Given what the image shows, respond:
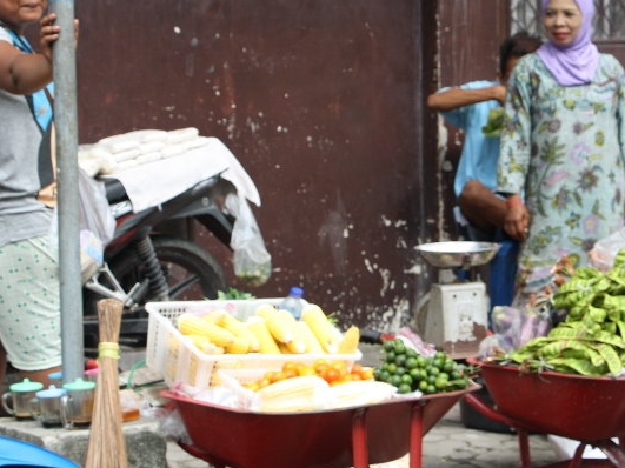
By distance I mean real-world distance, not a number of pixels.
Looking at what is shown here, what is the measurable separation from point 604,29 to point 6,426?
451cm

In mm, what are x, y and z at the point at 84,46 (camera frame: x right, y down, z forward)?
(-1095, -901, 6654)

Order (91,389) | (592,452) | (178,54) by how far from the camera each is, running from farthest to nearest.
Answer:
(178,54) → (592,452) → (91,389)

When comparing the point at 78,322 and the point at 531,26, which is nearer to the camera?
the point at 78,322

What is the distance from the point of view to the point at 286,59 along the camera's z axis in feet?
23.0

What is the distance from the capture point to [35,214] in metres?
4.44

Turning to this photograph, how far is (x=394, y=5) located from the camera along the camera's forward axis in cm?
718

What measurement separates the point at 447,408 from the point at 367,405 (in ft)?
1.50

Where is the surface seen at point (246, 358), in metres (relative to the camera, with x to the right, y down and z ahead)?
(-0.19, 0.36, 4.01)

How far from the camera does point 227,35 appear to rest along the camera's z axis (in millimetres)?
6884

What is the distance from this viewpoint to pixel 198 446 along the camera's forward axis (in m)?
4.19

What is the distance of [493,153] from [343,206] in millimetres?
1005

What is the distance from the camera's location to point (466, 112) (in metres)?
6.62

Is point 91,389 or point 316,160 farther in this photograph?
point 316,160

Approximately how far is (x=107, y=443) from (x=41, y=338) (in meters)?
0.70

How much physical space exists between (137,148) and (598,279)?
2.28 m

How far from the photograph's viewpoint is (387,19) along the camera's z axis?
717 centimetres

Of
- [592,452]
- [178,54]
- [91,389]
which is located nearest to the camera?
[91,389]

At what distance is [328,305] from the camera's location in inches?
285

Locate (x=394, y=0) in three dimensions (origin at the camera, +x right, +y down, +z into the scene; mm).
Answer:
(430, -1221, 7179)

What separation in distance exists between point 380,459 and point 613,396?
0.75m

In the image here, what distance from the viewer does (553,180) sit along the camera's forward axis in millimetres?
5805

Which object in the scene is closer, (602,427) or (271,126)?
(602,427)
